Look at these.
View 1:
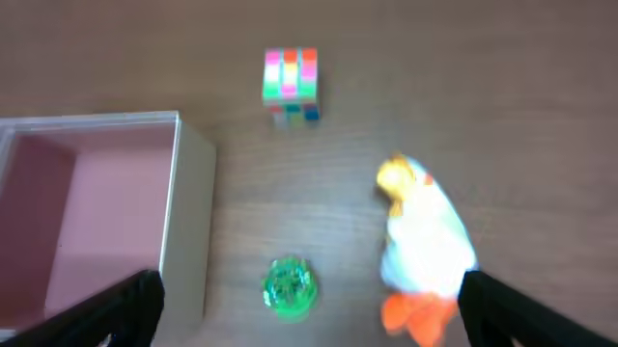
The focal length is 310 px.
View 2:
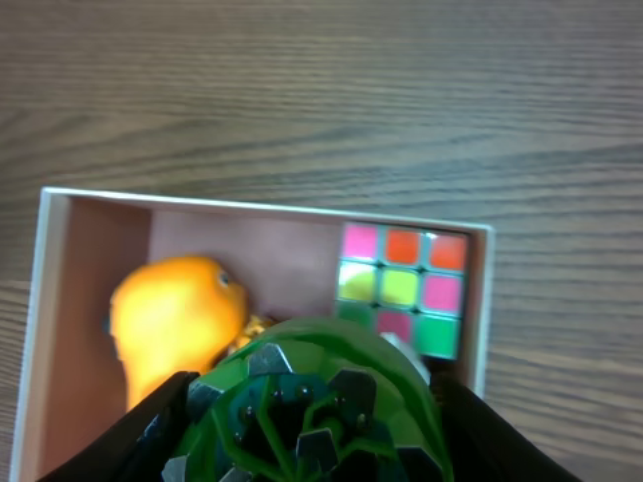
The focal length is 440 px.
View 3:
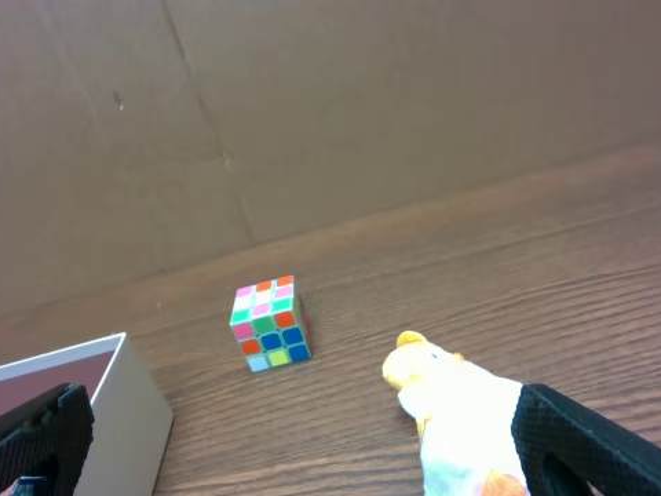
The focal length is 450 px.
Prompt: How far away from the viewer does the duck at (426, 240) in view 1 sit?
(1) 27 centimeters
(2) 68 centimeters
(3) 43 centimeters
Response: (1) 27 centimeters

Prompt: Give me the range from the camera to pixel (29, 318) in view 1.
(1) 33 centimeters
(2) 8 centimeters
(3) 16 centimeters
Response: (1) 33 centimeters

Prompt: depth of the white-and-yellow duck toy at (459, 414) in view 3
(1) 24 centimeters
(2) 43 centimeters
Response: (1) 24 centimeters

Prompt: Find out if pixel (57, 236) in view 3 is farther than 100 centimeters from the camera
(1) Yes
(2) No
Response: (2) No

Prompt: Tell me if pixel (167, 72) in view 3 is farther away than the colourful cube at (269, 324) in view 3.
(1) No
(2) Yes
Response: (2) Yes

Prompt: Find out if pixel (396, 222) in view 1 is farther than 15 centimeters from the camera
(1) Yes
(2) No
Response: (1) Yes

